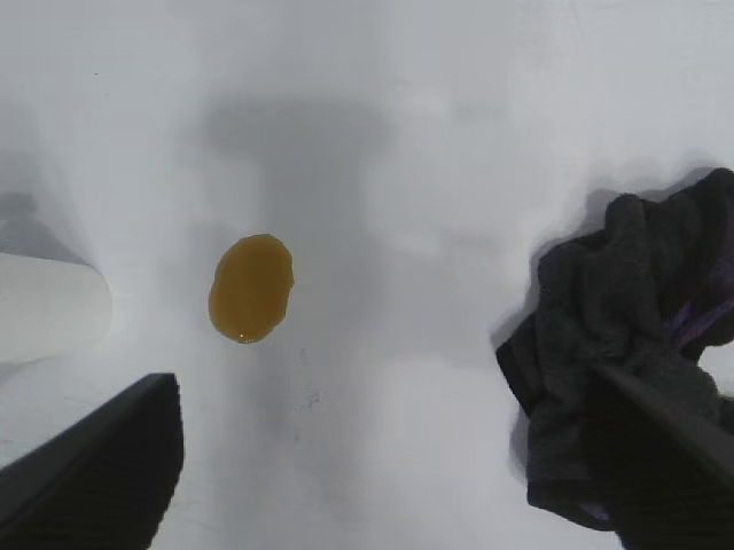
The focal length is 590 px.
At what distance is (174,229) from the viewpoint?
11.78 inches

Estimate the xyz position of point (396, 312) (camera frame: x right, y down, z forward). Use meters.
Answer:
(0.011, 0.022, 0.261)

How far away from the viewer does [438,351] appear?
0.835 ft

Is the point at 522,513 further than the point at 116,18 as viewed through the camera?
No

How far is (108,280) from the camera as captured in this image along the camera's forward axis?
0.310 m

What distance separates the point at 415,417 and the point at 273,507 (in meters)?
0.080

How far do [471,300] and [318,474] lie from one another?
10.5 centimetres

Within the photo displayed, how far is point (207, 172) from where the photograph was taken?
0.970 ft

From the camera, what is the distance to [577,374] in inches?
8.87

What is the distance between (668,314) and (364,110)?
153mm

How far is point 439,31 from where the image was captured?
263mm

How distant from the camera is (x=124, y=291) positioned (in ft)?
1.003

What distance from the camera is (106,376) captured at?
0.304 meters

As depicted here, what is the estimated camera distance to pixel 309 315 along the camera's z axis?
273mm

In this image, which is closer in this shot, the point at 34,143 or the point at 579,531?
the point at 579,531

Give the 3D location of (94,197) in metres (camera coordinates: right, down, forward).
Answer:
(-0.147, -0.034, 0.316)

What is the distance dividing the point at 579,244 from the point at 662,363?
53 mm

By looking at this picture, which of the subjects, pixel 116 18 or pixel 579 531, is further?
pixel 116 18

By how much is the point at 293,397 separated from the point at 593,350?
0.438ft

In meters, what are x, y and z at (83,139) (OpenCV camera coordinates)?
(-0.156, -0.067, 0.322)

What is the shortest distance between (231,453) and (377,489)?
73mm
